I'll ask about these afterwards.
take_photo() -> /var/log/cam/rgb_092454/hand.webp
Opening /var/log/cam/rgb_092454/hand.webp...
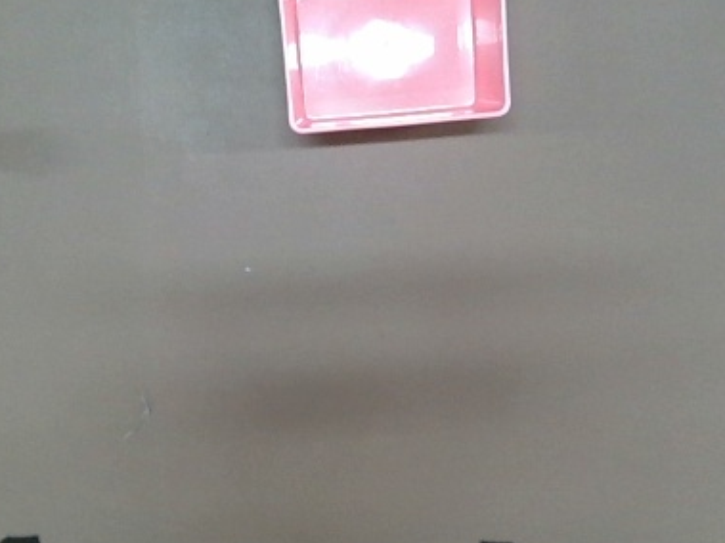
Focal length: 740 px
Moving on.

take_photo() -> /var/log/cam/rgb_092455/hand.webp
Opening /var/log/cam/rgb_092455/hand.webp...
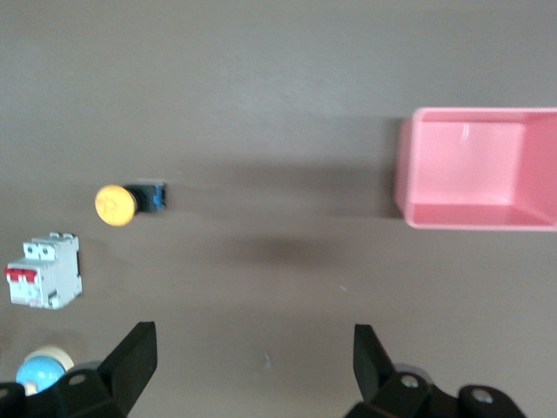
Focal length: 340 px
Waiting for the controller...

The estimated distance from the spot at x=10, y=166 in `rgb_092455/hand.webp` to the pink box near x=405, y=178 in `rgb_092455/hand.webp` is 0.452 metres.
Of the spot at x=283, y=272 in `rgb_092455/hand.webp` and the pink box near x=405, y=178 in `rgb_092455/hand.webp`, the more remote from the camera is the spot at x=283, y=272 in `rgb_092455/hand.webp`.
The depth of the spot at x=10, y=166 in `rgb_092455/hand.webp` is 0.399 metres.
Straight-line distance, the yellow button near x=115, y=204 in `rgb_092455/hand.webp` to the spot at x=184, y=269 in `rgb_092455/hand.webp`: 0.130 metres.
